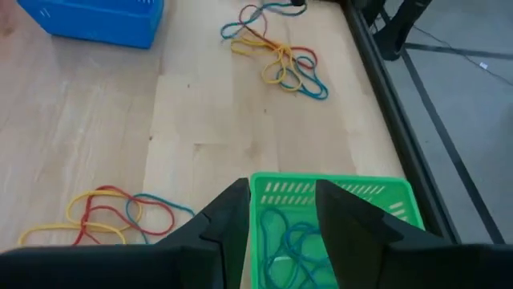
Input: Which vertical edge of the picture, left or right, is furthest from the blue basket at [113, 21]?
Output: Right
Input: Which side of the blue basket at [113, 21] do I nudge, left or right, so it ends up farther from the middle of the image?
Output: Right
